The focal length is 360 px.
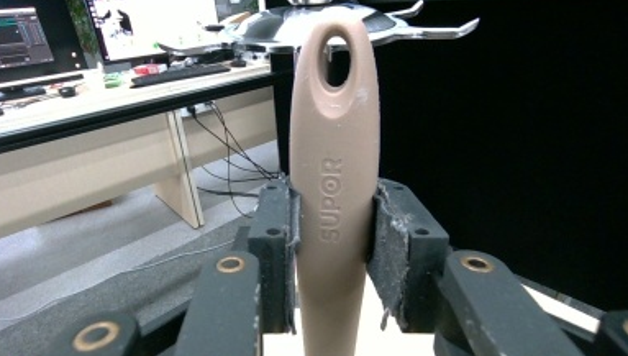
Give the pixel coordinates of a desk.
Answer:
[79, 133]

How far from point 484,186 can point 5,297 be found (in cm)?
194.4

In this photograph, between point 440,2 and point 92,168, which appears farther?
point 92,168

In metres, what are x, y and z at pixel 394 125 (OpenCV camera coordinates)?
(0.300, -0.196, 1.344)

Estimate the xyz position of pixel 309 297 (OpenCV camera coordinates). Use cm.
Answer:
(-0.2, 3.7, 11.0)

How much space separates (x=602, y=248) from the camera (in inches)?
36.76

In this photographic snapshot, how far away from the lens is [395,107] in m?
1.31

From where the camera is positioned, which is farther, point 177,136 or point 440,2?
point 177,136

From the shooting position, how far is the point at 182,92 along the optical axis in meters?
1.10

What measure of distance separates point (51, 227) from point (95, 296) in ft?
2.45

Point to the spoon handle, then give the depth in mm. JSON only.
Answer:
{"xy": [333, 182], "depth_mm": 94}

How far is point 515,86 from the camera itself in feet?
3.26

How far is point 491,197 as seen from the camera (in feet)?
3.70

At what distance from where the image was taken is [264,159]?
2196 millimetres

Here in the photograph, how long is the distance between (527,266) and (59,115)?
1.44 m

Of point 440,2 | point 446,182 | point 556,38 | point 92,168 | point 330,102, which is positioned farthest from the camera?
point 92,168

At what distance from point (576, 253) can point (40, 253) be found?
222.4 cm

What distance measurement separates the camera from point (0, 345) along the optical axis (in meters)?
1.26

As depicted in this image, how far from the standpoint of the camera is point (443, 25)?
1107 mm
